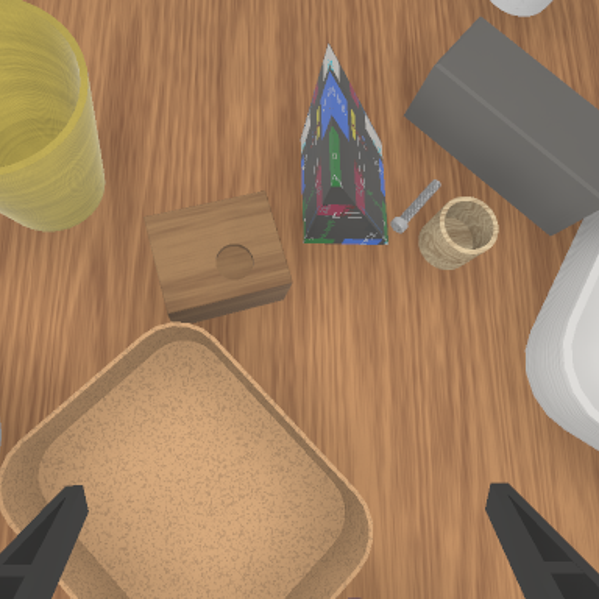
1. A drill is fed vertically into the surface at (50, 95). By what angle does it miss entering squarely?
82°
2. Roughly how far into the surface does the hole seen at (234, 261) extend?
0.4 cm
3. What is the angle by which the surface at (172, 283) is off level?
0°
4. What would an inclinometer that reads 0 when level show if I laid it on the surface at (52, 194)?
82°
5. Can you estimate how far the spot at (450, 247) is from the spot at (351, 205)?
6.6 cm
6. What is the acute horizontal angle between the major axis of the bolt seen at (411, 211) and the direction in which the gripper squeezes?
48°
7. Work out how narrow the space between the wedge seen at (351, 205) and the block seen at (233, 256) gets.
2.0 cm
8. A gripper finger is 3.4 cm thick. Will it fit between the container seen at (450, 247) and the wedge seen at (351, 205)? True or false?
false
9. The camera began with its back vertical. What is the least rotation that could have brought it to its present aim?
74°
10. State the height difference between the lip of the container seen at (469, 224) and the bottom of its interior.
2.3 cm
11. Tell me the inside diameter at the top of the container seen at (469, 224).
2.7 cm
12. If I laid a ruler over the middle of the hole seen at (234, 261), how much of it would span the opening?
1.8 cm
